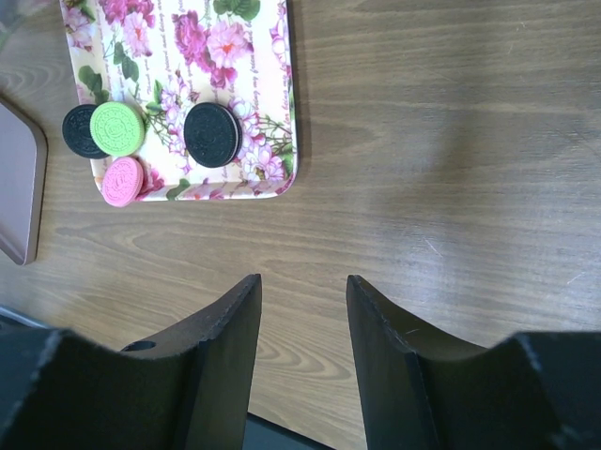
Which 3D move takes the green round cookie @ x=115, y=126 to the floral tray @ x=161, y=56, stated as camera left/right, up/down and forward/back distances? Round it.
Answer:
Right 5 cm, up 5 cm, back 2 cm
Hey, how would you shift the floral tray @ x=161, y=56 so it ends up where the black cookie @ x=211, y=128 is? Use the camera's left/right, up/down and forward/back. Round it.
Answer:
Right 4 cm, down 6 cm, back 2 cm
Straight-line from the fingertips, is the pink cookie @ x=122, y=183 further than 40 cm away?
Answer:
No
